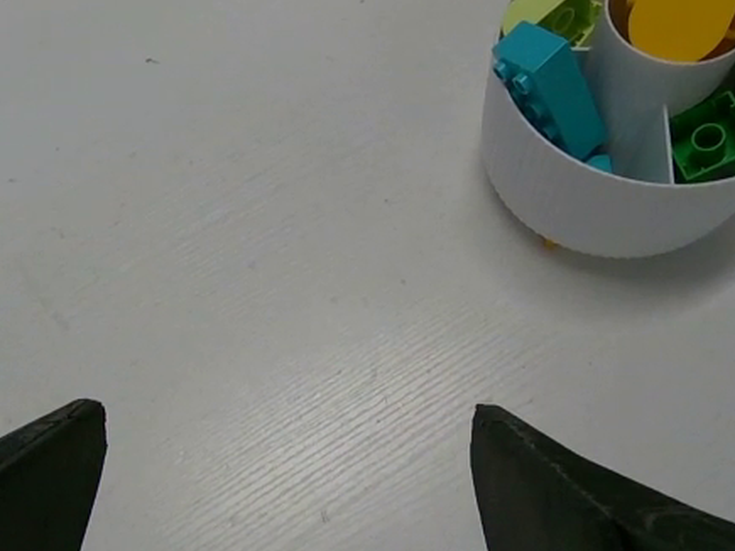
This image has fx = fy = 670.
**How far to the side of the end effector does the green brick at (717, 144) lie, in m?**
0.183 metres to the right or so.

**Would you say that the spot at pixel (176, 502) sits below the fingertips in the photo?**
Yes.

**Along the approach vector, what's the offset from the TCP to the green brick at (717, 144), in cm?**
About 16.8 centimetres along the axis.

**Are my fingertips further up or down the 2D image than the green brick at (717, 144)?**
In the 2D image, the fingertips appear further down.

